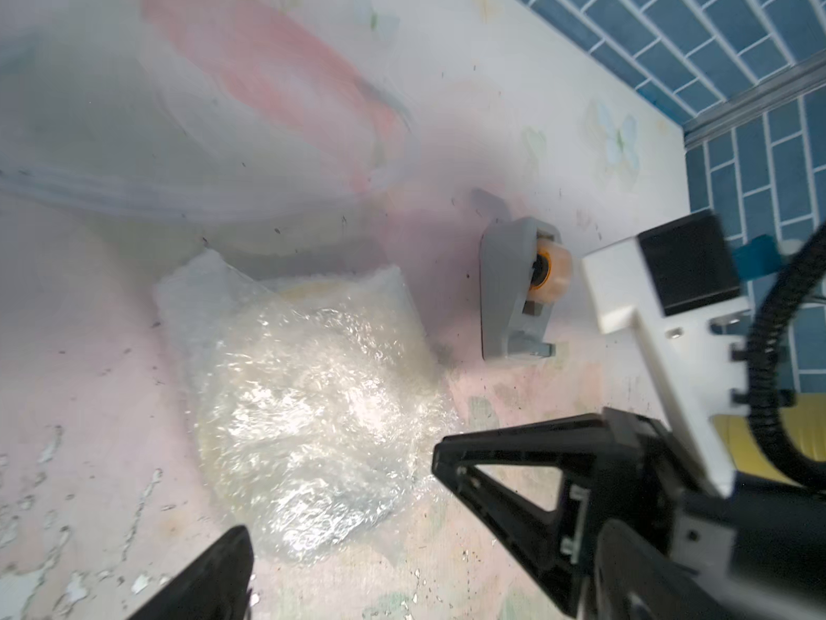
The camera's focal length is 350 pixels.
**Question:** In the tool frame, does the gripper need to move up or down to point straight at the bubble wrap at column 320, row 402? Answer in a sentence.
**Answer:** Move the gripper down.

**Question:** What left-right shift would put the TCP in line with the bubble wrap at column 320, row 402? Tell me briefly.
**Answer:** Best guess: 7.0 cm to the left.

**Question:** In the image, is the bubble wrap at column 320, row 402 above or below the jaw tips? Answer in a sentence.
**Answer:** In the image, the bubble wrap at column 320, row 402 is above the jaw tips.

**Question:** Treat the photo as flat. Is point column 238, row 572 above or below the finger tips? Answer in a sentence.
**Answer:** Point column 238, row 572 appears below the finger tips in the photo.

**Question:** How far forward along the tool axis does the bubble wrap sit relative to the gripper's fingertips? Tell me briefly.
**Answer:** 11.5 cm from the fingertips.

